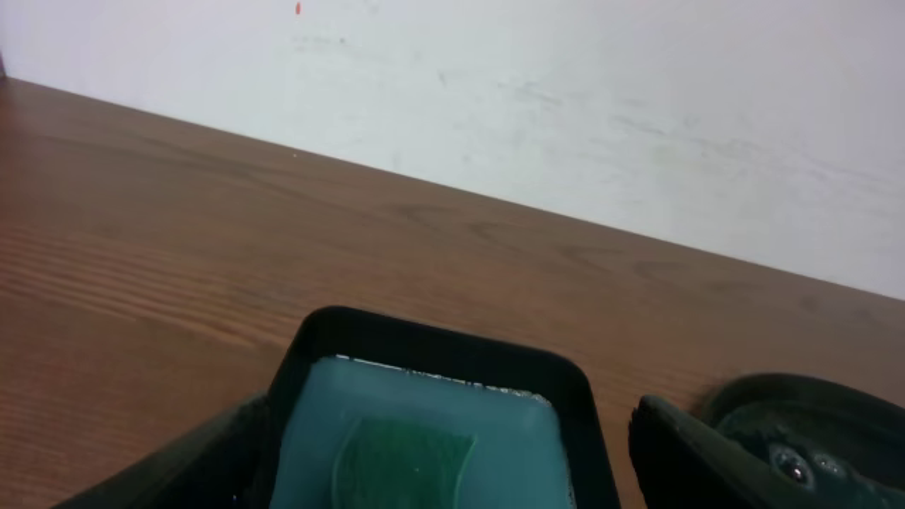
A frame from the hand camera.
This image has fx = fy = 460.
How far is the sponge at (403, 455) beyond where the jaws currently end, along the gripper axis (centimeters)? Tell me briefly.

Close to 11.2 cm.

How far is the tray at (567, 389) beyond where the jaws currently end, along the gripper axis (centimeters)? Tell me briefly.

Close to 16.6 cm.

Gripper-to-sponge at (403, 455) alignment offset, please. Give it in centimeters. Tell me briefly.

2.8 cm left and 14.3 cm down, roughly.

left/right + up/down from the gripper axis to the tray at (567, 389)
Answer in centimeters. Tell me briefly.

Move the gripper 7.6 cm right and 14.4 cm down.

